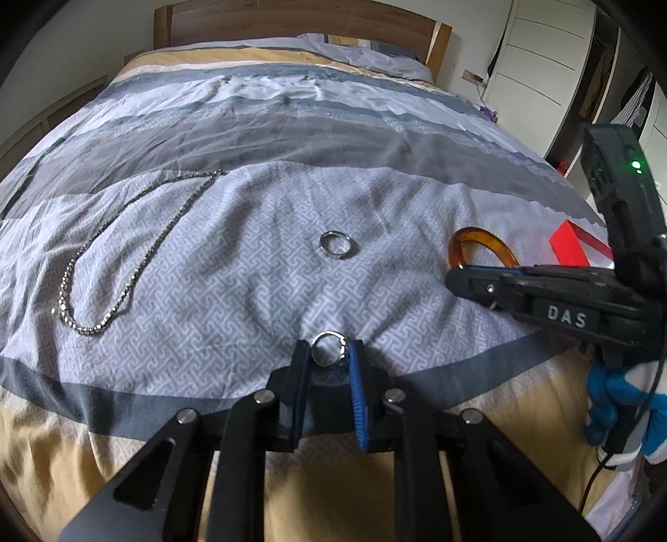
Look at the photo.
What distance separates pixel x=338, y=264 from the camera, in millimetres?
I'd estimate 147 mm.
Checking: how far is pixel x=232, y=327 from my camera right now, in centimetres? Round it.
Estimated at 11 cm.
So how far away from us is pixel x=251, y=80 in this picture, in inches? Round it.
18 in from the camera.
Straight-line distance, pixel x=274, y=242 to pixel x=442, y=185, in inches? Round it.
Roughly 8 in in a straight line.
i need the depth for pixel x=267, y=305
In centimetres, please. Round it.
Estimated at 12 cm.
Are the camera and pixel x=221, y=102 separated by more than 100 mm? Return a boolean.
True
